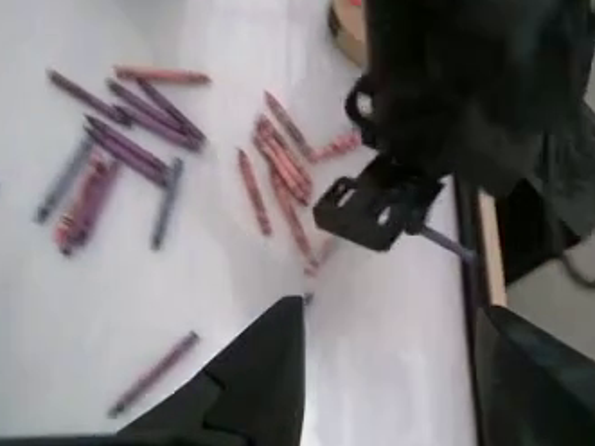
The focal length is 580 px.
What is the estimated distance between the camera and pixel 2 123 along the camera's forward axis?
1.798 feet

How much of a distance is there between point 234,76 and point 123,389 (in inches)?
13.04

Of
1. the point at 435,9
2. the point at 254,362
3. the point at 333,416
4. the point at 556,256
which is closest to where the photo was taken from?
the point at 254,362

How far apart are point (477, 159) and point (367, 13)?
0.11 metres

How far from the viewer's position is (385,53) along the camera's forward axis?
1.165 ft

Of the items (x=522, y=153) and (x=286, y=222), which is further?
(x=286, y=222)

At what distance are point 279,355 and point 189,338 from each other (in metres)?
0.45

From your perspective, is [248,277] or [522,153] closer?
[522,153]

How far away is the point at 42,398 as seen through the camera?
0.47m

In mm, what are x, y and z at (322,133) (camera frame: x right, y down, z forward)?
(28, -94, 614)

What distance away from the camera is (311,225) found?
587 mm

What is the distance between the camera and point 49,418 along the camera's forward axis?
0.46 metres

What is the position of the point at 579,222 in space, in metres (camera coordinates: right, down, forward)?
(0.478, -0.002, 0.952)

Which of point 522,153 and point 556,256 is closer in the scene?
point 522,153

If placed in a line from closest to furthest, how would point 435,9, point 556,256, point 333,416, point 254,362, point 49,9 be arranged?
point 254,362, point 435,9, point 333,416, point 49,9, point 556,256

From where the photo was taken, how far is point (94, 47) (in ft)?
1.96

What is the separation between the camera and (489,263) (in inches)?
23.54

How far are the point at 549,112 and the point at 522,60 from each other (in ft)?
0.12

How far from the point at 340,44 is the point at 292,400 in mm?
619

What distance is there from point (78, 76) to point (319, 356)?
35.7cm

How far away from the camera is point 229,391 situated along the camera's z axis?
68mm

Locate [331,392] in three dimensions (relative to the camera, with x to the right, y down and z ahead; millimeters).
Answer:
(31, 151, 513)

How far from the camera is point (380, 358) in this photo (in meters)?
0.54
